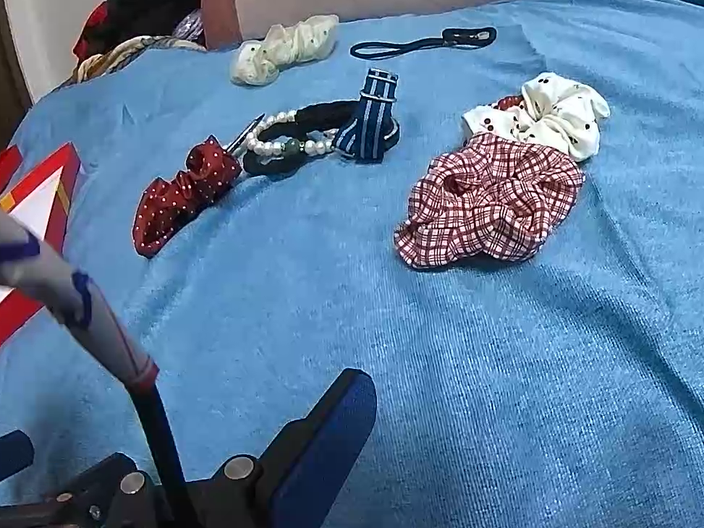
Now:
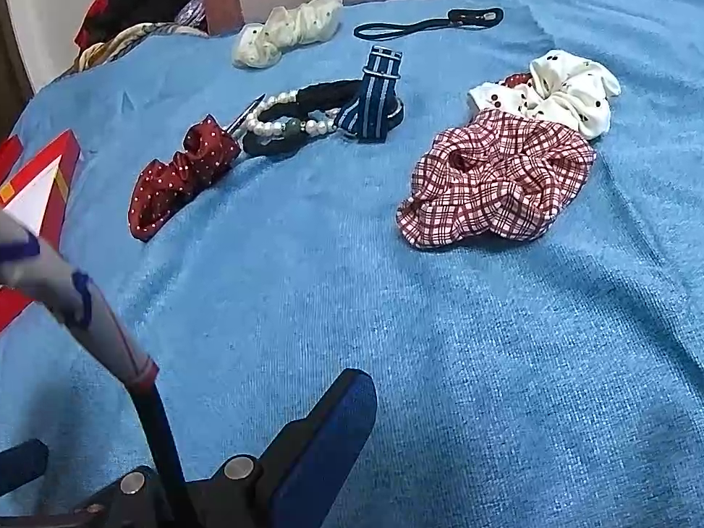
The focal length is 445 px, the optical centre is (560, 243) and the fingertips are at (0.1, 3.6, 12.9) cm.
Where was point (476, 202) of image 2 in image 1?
[470, 225]
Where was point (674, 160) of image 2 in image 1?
[662, 180]
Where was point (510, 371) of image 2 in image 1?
[503, 385]
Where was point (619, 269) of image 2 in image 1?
[606, 289]
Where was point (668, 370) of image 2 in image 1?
[652, 384]
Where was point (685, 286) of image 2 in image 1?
[669, 305]
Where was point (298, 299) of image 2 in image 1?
[301, 316]
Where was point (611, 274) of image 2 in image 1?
[598, 294]
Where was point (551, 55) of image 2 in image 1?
[542, 77]
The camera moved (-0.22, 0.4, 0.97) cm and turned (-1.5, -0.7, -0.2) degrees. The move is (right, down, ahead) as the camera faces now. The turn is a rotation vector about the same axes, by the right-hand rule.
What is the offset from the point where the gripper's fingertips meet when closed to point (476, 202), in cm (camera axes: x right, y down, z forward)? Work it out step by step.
In image 1: (470, 225)
Lens distortion: small
Without the rotation = (470, 225) rotated by (1.5, 0.7, 0.2) degrees = (476, 213)
Shift in y = 213 - 202 = 11 px
Pixels from centre = 213 - 243 = -30 px
Depth = (focal length · move down - pixels from centre · move ahead) / shift = (445 · 0.4 - (-30) · 0.97) / 11 = (178 - (-29.1)) / 11 = 207.1 / 11 = 18.8 cm
Right of the camera = (x - centre x) · depth / focal length = (476 - 560) · 18.8 / 445 = -3.5 cm
Down from the camera = (y - centre y) · depth / focal length = (202 - 243) · 18.8 / 445 = -1.7 cm
From the fingertips = (right, down, depth) - fingertips = (-3.5, -1.7, 18.8) - (0.1, 3.6, 12.9) = (-3.6, -5.3, 5.9) cm
Between the fingers? no
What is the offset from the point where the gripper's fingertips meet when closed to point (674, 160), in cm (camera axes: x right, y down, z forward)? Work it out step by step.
In image 1: (662, 180)
Lens distortion: small
Without the rotation = (662, 180) rotated by (1.5, 0.7, 0.2) degrees = (668, 168)
Shift in y = 168 - 160 = 8 px, too small to triangulate
Estimated depth ≈ 24.9 cm
Right of the camera ≈ 6.6 cm
Down from the camera ≈ -4.8 cm
From the fingertips = (right, down, depth) - fingertips = (6.6, -4.8, 24.9) - (0.1, 3.6, 12.9) = (6.5, -8.4, 12.0) cm
Between the fingers? no
